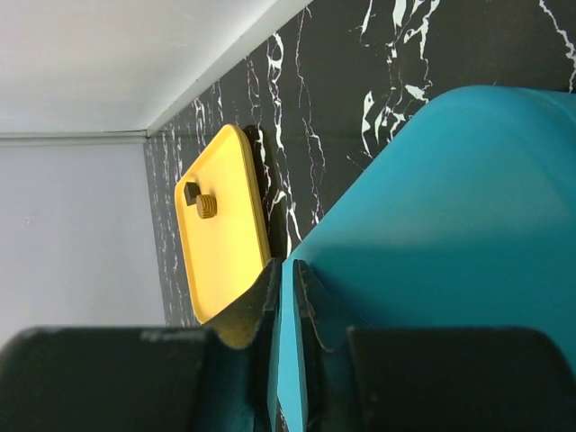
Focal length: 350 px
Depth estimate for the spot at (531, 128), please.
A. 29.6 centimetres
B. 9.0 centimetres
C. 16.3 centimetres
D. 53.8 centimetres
B. 9.0 centimetres
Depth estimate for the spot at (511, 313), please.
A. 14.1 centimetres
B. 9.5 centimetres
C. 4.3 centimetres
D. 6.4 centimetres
B. 9.5 centimetres
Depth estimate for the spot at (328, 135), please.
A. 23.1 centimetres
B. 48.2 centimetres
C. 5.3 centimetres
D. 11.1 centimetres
A. 23.1 centimetres
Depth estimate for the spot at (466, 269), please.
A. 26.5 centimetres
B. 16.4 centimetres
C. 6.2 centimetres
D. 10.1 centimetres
D. 10.1 centimetres
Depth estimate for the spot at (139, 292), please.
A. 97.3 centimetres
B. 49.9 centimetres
A. 97.3 centimetres
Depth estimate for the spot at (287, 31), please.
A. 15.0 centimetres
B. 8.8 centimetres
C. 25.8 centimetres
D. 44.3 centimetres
C. 25.8 centimetres
